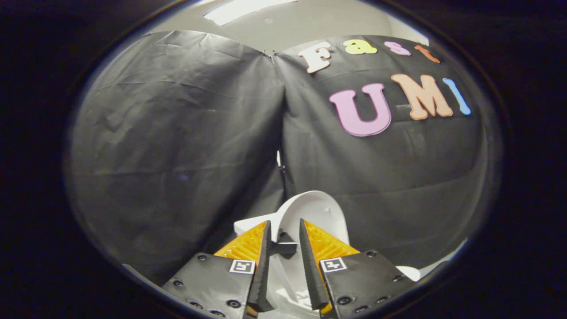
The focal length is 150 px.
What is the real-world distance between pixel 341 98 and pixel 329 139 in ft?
0.888

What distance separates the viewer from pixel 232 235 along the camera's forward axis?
49.7 cm

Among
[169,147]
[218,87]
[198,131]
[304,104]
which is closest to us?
[169,147]

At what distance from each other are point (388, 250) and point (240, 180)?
83.0 cm

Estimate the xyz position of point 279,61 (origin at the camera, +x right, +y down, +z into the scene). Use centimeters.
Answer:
(-5.8, -92.9, 84.7)

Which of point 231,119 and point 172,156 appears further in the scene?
point 231,119

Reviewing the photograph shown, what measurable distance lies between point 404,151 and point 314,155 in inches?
17.92

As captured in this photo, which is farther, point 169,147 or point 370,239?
point 370,239

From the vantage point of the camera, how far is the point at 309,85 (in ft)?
2.470

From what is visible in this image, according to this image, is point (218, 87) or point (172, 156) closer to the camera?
point (172, 156)

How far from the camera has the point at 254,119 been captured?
644 mm

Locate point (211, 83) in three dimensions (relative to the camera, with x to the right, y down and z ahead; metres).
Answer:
(-0.351, -0.435, 0.500)

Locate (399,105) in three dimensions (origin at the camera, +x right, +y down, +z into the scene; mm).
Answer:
(537, -329, 474)

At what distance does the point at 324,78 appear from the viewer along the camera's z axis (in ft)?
2.274

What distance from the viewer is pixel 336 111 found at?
2.216ft

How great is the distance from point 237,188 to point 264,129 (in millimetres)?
344

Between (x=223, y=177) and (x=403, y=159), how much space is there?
0.767 meters

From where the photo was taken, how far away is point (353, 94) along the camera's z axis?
1.999 ft

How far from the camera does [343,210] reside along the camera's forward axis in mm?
637

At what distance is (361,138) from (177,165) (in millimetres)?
766

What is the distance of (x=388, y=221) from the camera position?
1.684ft

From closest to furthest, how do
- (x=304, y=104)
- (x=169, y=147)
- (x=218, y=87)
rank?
(x=169, y=147), (x=218, y=87), (x=304, y=104)

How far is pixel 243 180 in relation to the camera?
57.6 cm
